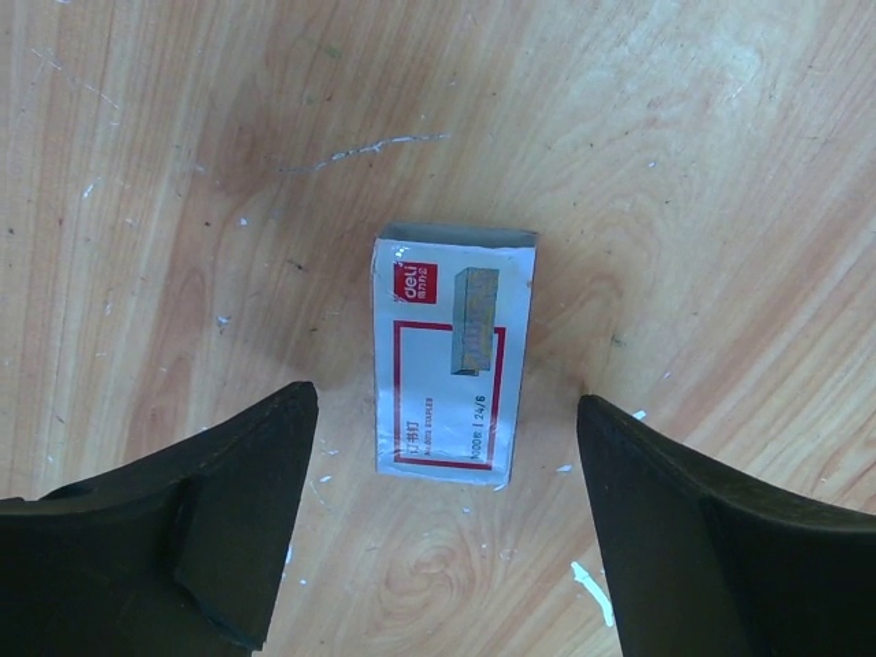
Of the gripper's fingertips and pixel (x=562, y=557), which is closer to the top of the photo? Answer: The gripper's fingertips
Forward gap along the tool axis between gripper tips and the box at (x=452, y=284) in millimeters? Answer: About 6 mm
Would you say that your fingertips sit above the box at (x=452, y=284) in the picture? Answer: No
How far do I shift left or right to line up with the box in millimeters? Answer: 2 mm right
